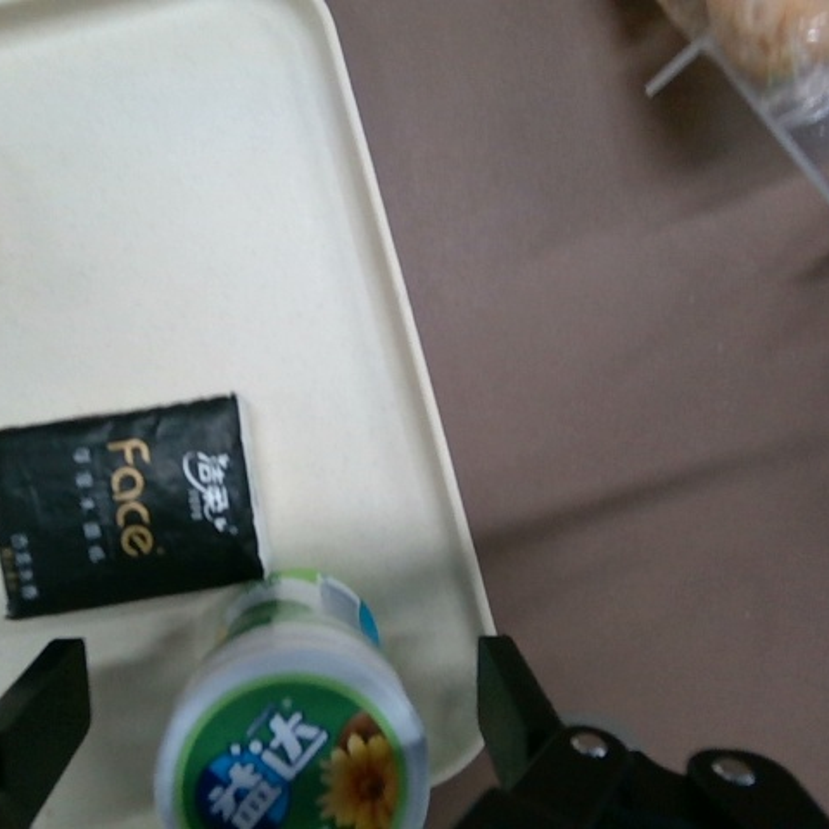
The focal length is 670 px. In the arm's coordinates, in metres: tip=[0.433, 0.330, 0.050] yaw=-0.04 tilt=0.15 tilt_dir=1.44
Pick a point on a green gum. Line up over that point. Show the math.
Green gum: at (294, 738)
Going straight down, the gripper lands at: (288, 644)
Offset right in the picture ≈ 0.002 m
Offset up in the picture ≈ -0.011 m
Picture right, in the arm's axes = (cos(yaw), sin(yaw)) = (cos(-0.04), sin(-0.04)) = (0.999, -0.040)
Picture up, in the arm's axes = (-sin(yaw), cos(yaw)) = (0.040, 0.999)
Move = offset right × picture right + offset up × picture up = 0.002 × (0.999, -0.040) + (-0.011) × (0.040, 0.999) = (0.002, -0.011) m
Goal = tip + move = (0.433, 0.330) + (0.002, -0.011) = (0.435, 0.319) m
Length of the move = √(0.002² + (-0.011)²) = 0.011 m
Lined up before moving (within 0.02 m)? 0.011 < 0.02, so yes
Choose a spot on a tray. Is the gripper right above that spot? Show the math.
Tray: at (116, 240)
Going straight down, the gripper lands at: (288, 644)
Offset right in the picture ≈ -0.057 m
Offset up in the picture ≈ 0.112 m
Picture right, in the arm's axes = (cos(yaw), sin(yaw)) = (cos(-0.04), sin(-0.04)) = (0.999, -0.040)
Picture up, in the arm's axes = (-sin(yaw), cos(yaw)) = (0.040, 0.999)
Move = offset right × picture right + offset up × picture up = -0.057 × (0.999, -0.040) + 0.112 × (0.040, 0.999) = (-0.052, 0.114) m
Goal = tip + move = (0.433, 0.330) + (-0.052, 0.114) = (0.381, 0.444) m
Length of the move = √((-0.052)² + 0.114²) = 0.125 m
Lined up (within 0.02 m)? 0.125 ≥ 0.02, so no
